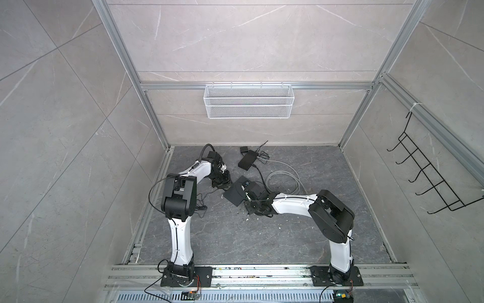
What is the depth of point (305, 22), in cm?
74.7
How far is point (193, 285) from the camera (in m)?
0.726
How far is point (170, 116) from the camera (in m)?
1.098
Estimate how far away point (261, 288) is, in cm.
72.6
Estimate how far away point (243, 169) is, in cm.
111.4
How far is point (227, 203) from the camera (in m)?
0.969
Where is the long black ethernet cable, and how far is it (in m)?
(252, 164), 1.122 m
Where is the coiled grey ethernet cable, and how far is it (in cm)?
(297, 179), 104.4 cm
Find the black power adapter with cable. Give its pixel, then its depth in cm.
(243, 149), 120.0 cm
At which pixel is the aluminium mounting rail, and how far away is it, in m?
(120, 277), 0.757 m
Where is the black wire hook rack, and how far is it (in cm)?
(453, 202), 59.2 cm
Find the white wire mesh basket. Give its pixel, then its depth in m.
(218, 104), 0.959 m
